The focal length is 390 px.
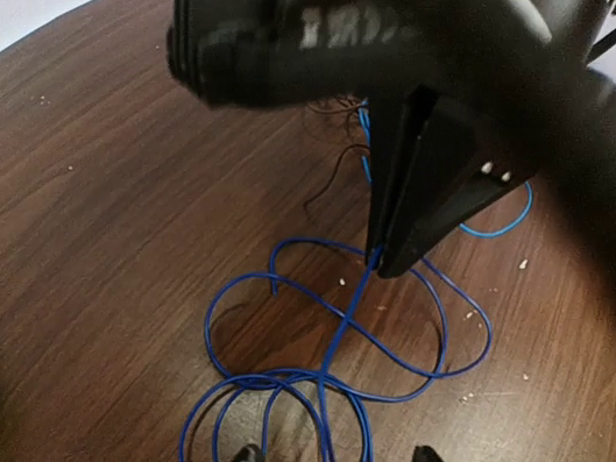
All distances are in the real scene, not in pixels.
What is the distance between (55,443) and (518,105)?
227 mm

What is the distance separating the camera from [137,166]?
0.767ft

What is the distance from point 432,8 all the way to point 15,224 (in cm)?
25.0

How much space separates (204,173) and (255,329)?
0.105m

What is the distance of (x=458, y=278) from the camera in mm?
216

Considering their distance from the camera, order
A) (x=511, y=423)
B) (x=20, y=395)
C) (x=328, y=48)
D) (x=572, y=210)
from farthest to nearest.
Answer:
1. (x=572, y=210)
2. (x=511, y=423)
3. (x=20, y=395)
4. (x=328, y=48)

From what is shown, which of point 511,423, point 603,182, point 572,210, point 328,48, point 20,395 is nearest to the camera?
point 328,48

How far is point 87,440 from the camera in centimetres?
14.4

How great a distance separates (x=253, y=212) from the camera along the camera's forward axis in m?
0.224

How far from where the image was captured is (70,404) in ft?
0.499

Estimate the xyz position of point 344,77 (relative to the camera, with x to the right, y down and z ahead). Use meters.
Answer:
(0.006, -0.026, 0.063)

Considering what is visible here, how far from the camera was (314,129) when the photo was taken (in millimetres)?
269

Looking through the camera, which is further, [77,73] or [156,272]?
[77,73]

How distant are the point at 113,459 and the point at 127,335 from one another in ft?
0.199

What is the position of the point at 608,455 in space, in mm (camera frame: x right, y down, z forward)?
(181, 133, 160)

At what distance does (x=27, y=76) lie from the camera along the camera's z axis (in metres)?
0.281

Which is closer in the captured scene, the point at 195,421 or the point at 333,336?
the point at 195,421

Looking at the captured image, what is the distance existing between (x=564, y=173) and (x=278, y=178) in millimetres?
246

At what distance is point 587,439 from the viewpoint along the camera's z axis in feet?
0.543

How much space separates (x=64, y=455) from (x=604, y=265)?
36.7 cm

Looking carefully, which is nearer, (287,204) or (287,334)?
(287,334)

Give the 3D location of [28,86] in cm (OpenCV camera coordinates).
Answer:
(-24.7, -13.1, 27.2)

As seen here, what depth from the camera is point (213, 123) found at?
262mm
